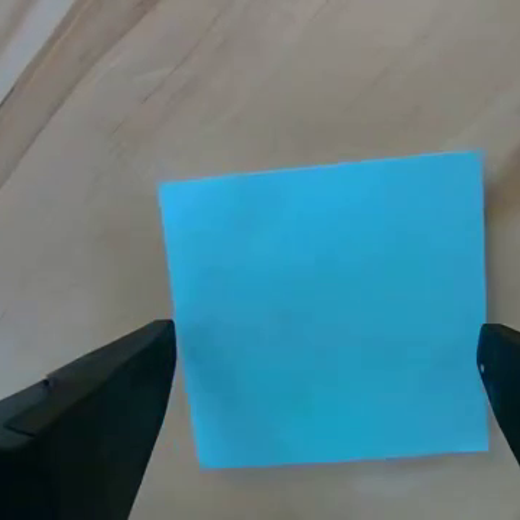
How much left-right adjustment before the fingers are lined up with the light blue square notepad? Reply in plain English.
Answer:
Around 3 mm left.
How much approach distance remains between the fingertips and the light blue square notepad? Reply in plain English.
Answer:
7 mm more.
